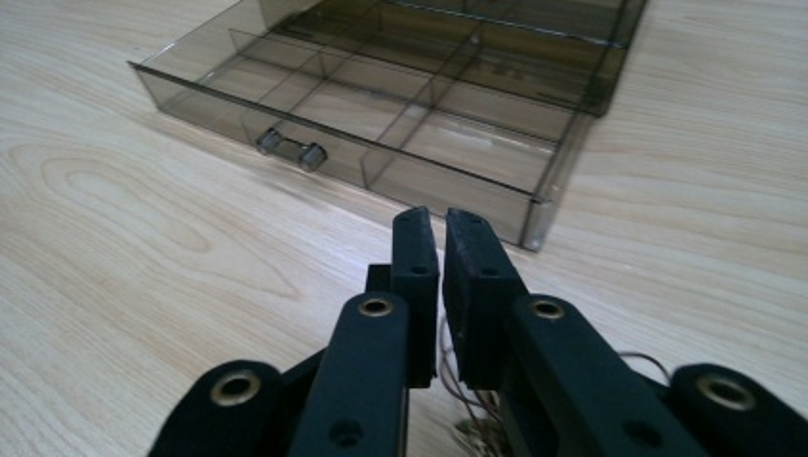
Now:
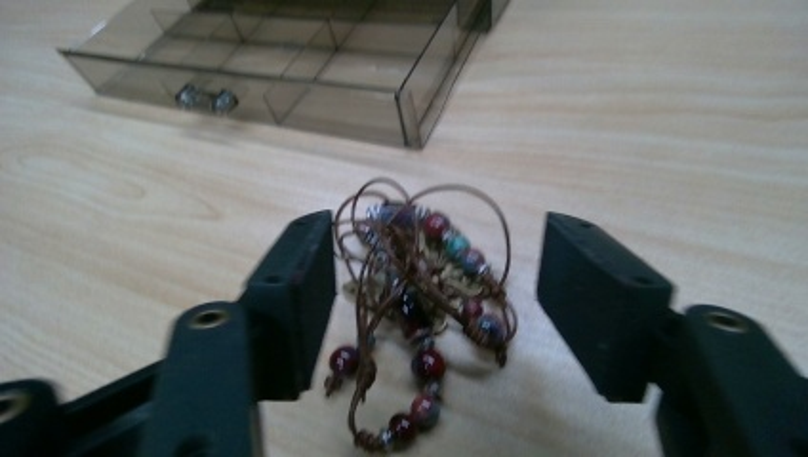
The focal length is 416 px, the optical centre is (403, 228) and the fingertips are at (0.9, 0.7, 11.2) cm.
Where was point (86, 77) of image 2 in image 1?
[149, 89]
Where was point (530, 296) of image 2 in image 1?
out of view
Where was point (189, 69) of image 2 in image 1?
[278, 112]
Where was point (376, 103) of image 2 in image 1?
[494, 191]
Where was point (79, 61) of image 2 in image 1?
[146, 75]
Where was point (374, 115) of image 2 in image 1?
[484, 201]
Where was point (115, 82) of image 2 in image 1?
[179, 100]
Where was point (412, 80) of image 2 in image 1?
[549, 182]
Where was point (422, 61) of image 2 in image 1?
[558, 158]
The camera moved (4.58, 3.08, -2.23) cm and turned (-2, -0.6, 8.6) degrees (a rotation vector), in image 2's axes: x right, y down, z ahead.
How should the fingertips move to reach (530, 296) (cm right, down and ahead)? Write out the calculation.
In image 1: out of view, so can't triangulate
Depth by eye ≈ 13.5 cm
Right of the camera = (x - centre x) * depth / focal length = (530 - 403) * 13.5 / 416 = 4.1 cm
Down from the camera = (y - centre y) * depth / focal length = (296 - 228) * 13.5 / 416 = 2.2 cm
Offset = (right, down, depth) - fingertips = (4.1, 2.2, 13.5) - (0.9, 0.7, 11.2) = (3.2, 1.5, 2.3) cm
Between the fingers? no
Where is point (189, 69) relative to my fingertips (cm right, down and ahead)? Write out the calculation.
In image 1: (278, 112)
Lens distortion: small
Corrected for the turn = (278, 112) rotated by (2, 0.6, -8.6) degrees = (264, 117)
Disparity in x = 264 - 189 = 75 px
Pixels from centre = 264 - 403 = -139 px
Depth = (focal length * move right - pixels from centre * move ahead) / disparity = (416 * 4.58 - (-139) * (-2.23)) / 75 = (1905.28 - 309.97) / 75 = 1595.31 / 75 = 21.3 cm
Right of the camera ≈ -11.1 cm
Down from the camera ≈ -8.2 cm
Offset = (right, down, depth) - fingertips = (-11.1, -8.2, 21.3) - (0.9, 0.7, 11.2) = (-12.0, -8.9, 10.1) cm
Between the fingers? no
